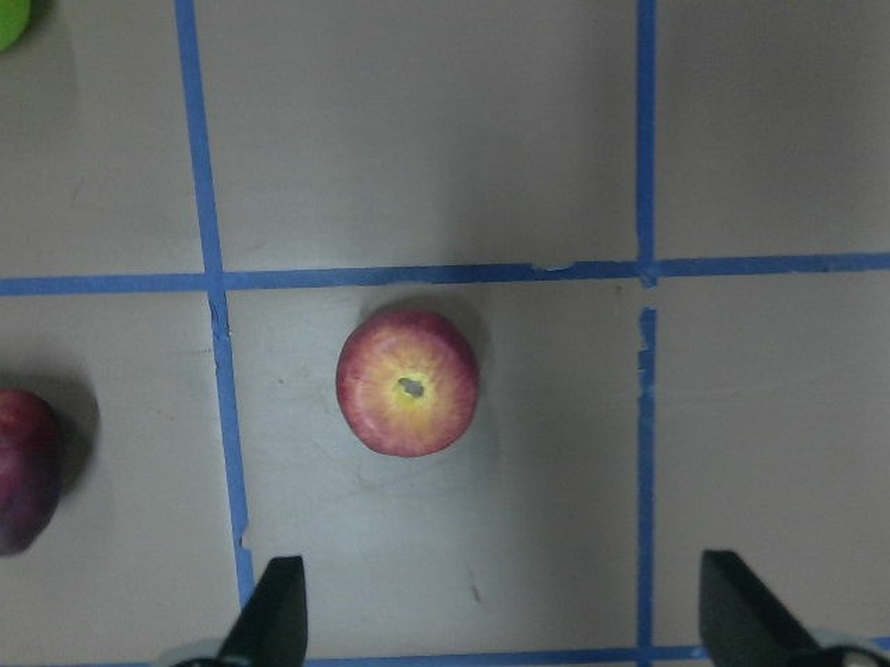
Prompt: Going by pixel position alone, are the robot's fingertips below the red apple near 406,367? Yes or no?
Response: yes

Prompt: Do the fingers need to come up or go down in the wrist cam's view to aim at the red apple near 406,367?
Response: up

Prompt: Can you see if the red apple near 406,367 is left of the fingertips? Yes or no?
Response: yes

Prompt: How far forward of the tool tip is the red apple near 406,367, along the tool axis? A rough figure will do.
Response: about 6 in

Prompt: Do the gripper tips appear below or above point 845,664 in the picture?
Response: above

